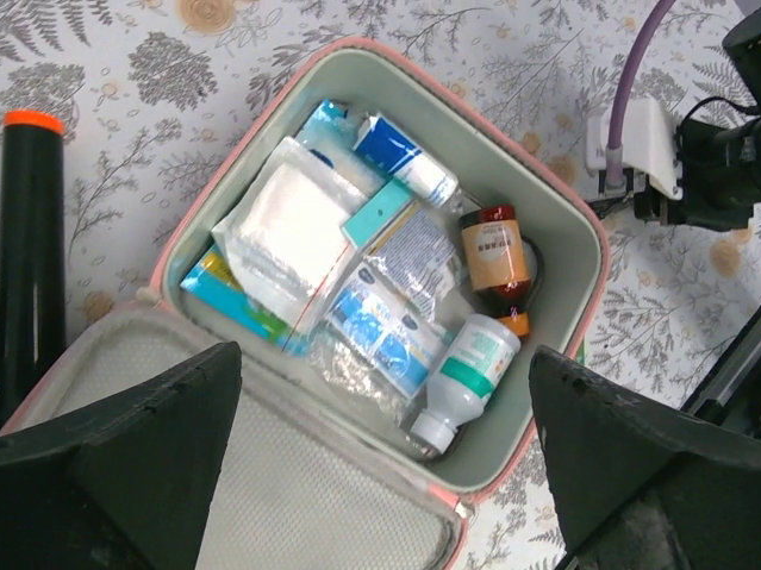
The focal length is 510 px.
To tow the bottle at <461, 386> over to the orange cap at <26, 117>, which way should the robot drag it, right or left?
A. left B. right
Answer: A.
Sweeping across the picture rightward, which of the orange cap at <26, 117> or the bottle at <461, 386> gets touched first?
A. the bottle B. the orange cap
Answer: B.
